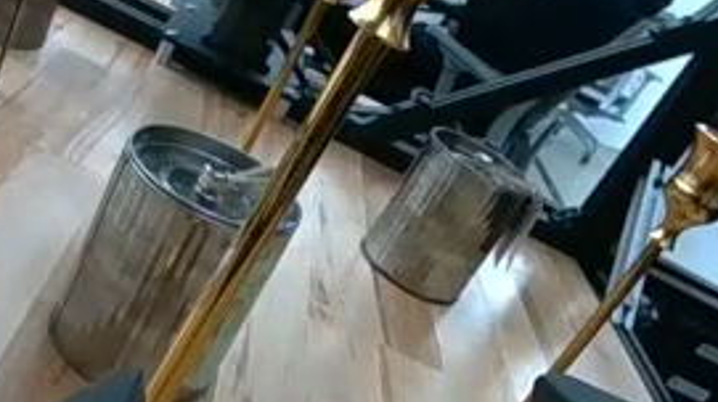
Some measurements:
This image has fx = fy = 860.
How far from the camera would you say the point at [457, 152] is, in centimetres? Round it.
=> 58 cm
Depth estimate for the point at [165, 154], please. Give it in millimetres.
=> 338 mm
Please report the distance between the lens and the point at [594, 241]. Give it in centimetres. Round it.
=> 82 cm
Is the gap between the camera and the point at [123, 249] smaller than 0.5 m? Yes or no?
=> Yes
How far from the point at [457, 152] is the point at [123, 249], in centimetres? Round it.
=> 30 cm
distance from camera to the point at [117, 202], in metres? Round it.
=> 0.32 m
